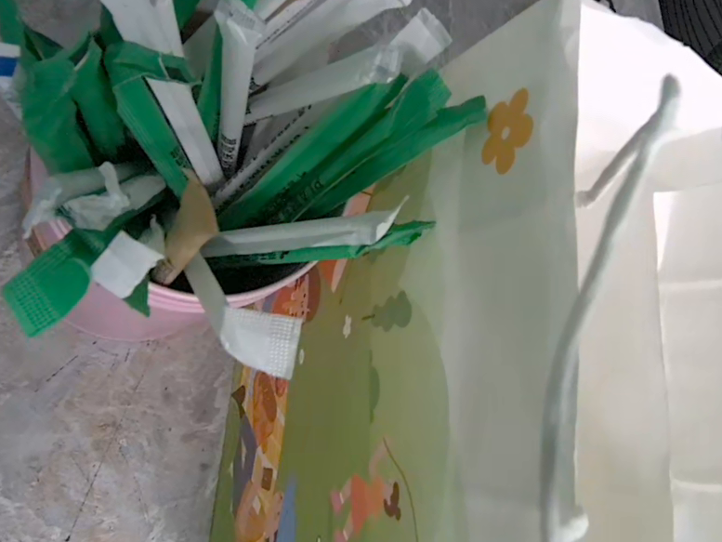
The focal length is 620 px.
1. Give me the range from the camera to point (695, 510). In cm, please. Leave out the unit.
24
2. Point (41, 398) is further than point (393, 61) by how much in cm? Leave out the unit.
15
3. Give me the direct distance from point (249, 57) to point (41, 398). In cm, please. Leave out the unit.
22
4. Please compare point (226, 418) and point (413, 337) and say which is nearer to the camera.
point (413, 337)
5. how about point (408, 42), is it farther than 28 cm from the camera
No
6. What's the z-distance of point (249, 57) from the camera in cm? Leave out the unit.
21
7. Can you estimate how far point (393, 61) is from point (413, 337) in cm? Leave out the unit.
9
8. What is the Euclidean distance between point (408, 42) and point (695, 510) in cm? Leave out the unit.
20
